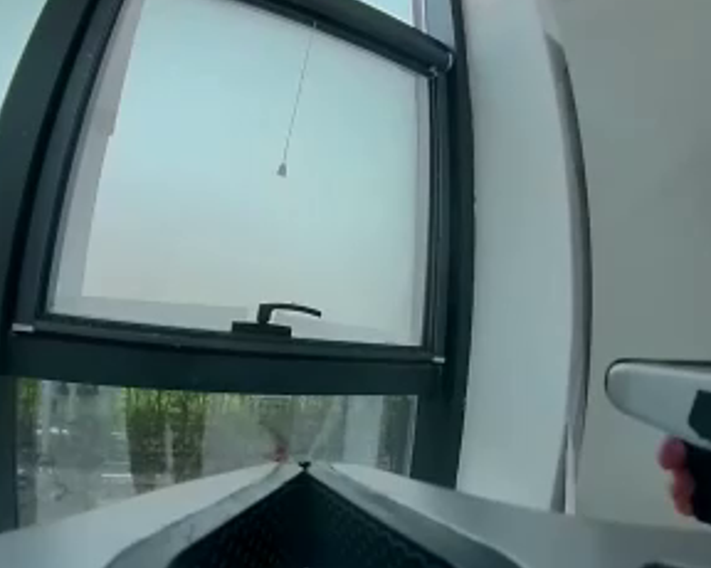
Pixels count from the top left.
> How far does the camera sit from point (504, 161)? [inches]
Around 32.7 inches.
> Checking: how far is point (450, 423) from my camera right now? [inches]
Around 32.3 inches.
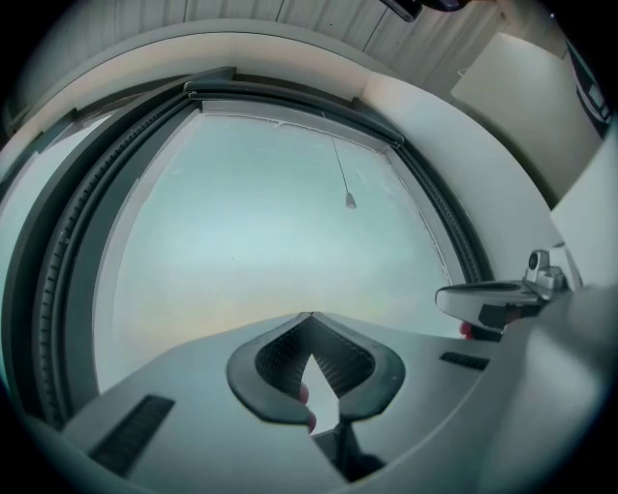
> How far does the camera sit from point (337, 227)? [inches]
Around 10.4 inches.
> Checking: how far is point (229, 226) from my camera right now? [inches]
Around 7.8 inches.
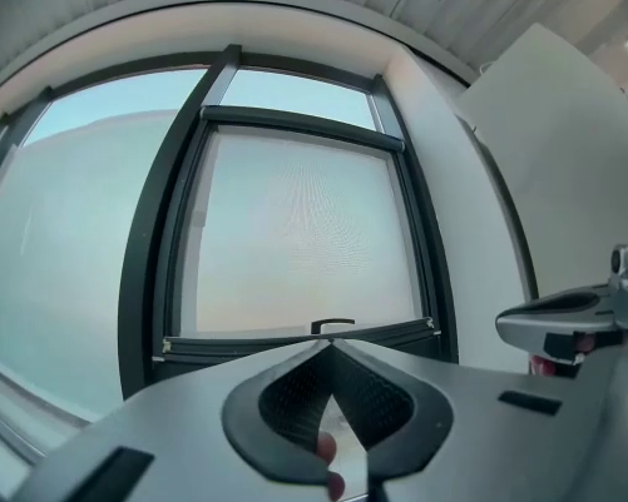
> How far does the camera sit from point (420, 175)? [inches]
Around 27.0 inches.
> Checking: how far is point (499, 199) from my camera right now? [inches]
Around 15.2 inches.
